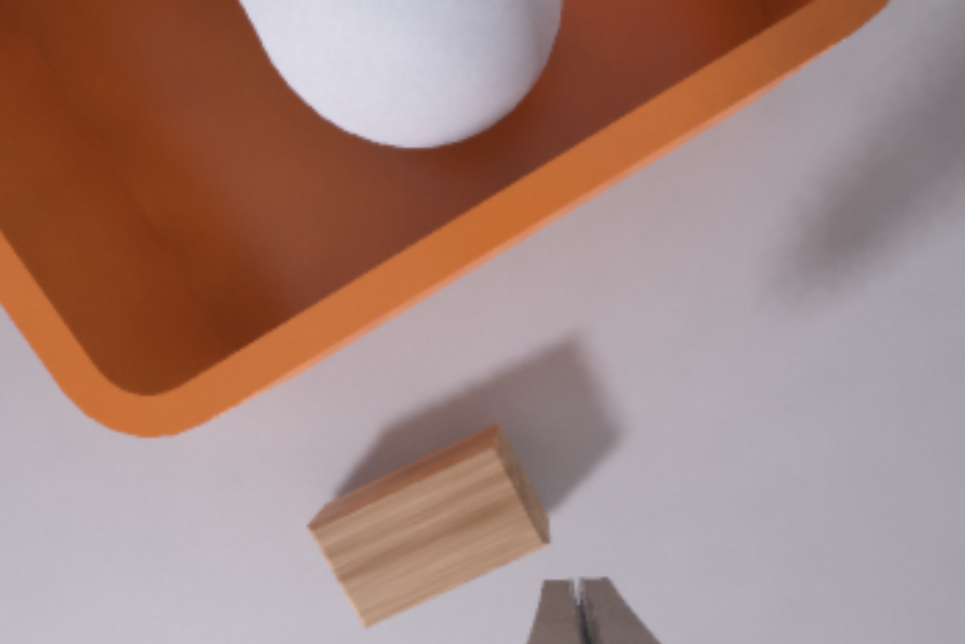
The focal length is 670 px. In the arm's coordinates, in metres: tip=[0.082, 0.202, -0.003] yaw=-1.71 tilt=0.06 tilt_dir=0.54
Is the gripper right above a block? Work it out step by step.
Block: pixel (430, 525)
Going straight down, the gripper lands at: (566, 513)
Error right in the picture ~ -0.031 m
Error up in the picture ~ 0.005 m
Picture right, in the arm's axes = (cos(yaw), sin(yaw)) = (cos(-1.71), sin(-1.71)) = (-0.139, -0.990)
Picture up, in the arm's axes = (-sin(yaw), cos(yaw)) = (0.990, -0.139)
Move = error right * picture right + error up * picture up = -0.031 * (-0.139, -0.990) + 0.005 * (0.990, -0.139) = (0.009, 0.030) m
Goal = tip + move = (0.082, 0.202) + (0.009, 0.030) = (0.091, 0.232) m
Distance to move = sqrt(0.009**2 + 0.030**2) = 0.031 m
Lined up (within 0.02 m)? 0.031 >= 0.02, so no
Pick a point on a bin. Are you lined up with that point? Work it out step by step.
Bin: pixel (146, 62)
Going straight down, the gripper lands at: (566, 513)
Error right in the picture ~ -0.092 m
Error up in the picture ~ 0.110 m
Picture right, in the arm's axes = (cos(yaw), sin(yaw)) = (cos(-1.71), sin(-1.71)) = (-0.139, -0.990)
Picture up, in the arm's axes = (-sin(yaw), cos(yaw)) = (0.990, -0.139)
Move = error right * picture right + error up * picture up = -0.092 * (-0.139, -0.990) + 0.110 * (0.990, -0.139) = (0.122, 0.076) m
Goal = tip + move = (0.082, 0.202) + (0.122, 0.076) = (0.204, 0.278) m
Distance to move = sqrt(0.122**2 + 0.076**2) = 0.144 m
Lined up (within 0.02 m)? 0.144 >= 0.02, so no
